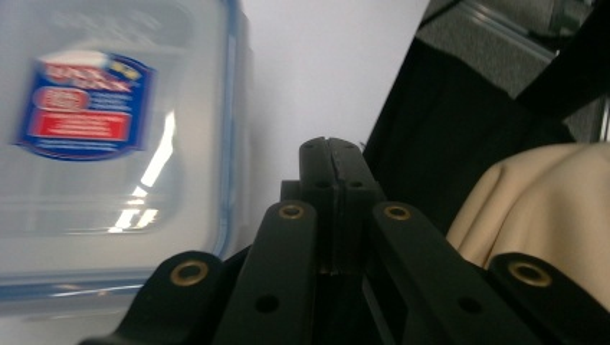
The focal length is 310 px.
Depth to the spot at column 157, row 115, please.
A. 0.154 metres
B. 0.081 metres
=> A
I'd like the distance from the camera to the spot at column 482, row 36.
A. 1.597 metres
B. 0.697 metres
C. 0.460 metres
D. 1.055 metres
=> D
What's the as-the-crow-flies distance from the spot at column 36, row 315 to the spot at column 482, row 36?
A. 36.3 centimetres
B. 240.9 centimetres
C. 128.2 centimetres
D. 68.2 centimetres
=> C
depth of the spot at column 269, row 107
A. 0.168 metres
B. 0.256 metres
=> A
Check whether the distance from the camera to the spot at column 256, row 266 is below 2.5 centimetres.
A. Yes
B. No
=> B
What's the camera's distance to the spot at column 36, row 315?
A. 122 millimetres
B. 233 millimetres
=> A
